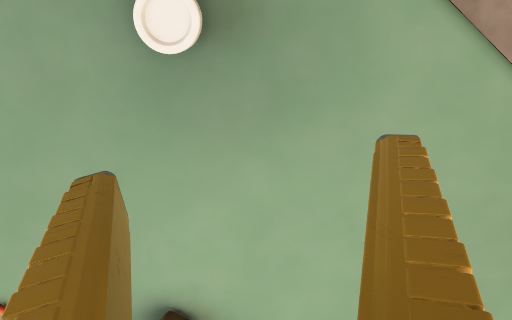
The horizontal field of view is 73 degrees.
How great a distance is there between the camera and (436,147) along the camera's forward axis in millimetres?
274

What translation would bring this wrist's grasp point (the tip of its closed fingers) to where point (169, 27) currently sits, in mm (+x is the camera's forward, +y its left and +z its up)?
(41, 48, 90)

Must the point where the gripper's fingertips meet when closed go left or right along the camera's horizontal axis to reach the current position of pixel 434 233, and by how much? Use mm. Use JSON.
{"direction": "right", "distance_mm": 49}

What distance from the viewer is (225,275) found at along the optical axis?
0.32 metres

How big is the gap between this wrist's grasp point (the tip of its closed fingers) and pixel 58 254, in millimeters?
88

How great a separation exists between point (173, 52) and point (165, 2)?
1.12 inches

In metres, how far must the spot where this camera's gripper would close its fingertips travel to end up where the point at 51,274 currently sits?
0.09

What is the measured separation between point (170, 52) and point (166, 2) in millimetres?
28

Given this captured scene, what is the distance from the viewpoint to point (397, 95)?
0.847 feet

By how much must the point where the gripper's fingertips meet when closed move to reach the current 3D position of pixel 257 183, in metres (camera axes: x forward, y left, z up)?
(0.118, -0.006, -0.010)

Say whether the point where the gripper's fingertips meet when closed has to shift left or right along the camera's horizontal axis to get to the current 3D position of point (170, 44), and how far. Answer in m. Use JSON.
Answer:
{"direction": "left", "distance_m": 0.048}

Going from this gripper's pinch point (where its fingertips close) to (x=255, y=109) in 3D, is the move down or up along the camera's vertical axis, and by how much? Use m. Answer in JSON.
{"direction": "up", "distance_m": 0.048}

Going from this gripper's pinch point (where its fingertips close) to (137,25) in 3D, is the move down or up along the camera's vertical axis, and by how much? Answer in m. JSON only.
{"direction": "up", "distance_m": 0.090}

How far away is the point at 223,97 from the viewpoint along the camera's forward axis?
25.9 cm

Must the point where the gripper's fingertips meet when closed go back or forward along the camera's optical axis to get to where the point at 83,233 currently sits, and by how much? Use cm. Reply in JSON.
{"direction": "back", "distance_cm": 5.8}

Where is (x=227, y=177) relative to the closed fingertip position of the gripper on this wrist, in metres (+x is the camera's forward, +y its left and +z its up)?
(0.116, 0.019, -0.005)

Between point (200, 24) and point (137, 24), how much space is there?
0.124 feet

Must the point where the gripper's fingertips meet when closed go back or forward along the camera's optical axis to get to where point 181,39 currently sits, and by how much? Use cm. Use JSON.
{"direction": "forward", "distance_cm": 4.3}

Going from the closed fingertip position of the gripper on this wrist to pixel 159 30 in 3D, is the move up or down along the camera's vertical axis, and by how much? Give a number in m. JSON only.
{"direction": "up", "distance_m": 0.088}

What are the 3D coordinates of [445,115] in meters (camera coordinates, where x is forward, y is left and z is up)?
(0.264, -0.146, 0.034)
